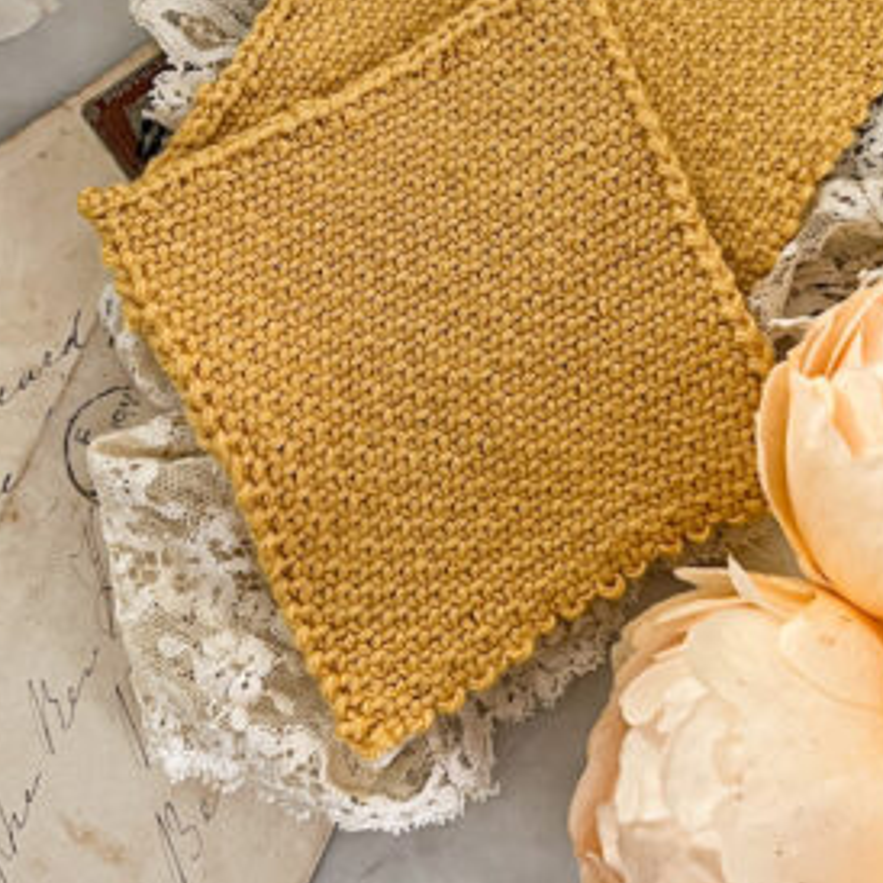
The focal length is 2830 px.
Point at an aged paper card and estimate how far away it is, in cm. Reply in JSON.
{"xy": [69, 791], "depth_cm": 53.0}
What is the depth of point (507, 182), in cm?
51.7
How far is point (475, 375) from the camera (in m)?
0.513
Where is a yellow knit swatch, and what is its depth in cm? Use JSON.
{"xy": [449, 343], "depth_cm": 51.3}
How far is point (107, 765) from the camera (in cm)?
53.0
